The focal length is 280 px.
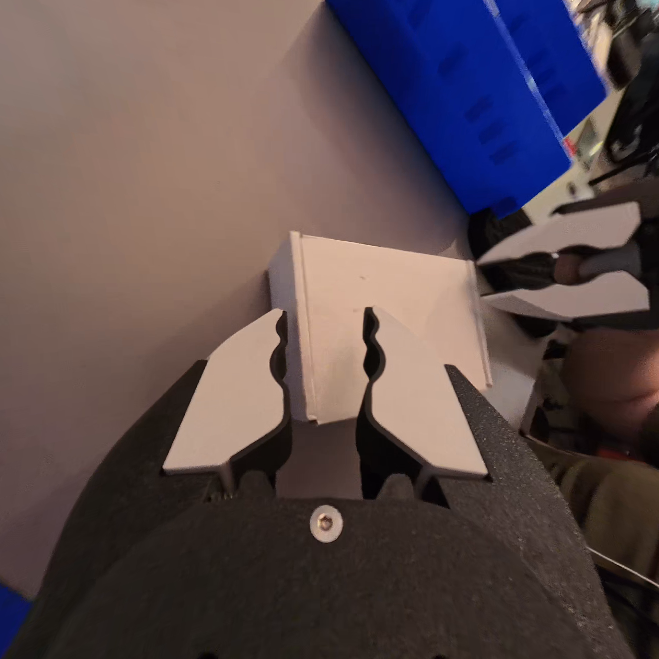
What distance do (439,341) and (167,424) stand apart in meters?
0.170

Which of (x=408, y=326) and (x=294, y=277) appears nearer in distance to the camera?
(x=294, y=277)

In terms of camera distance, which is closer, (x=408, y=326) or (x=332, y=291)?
(x=332, y=291)

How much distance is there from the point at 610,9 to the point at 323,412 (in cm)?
167.1

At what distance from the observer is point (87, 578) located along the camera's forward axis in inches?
1.79

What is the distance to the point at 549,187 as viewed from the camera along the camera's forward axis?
18.04 inches

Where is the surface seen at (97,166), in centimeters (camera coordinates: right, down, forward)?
(-13.4, -9.4, 16.0)

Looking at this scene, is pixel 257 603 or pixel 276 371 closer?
pixel 257 603

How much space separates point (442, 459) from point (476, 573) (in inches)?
0.87

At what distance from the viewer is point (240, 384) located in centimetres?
8.3

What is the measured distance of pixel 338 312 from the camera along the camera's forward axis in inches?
6.22

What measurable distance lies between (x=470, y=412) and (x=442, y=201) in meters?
0.302

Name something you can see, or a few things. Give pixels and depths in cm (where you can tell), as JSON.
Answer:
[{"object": "gray table", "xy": [142, 178], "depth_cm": 17.0}, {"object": "blue bin", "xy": [481, 89], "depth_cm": 24.0}, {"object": "closed white mailer box", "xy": [385, 307]}]

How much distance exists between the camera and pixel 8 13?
151mm

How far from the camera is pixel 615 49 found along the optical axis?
85.0 centimetres

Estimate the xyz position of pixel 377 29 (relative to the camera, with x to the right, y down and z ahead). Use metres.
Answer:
(0.045, -0.283, 0.261)

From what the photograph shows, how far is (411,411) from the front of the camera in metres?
0.076

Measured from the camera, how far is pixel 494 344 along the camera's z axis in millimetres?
314
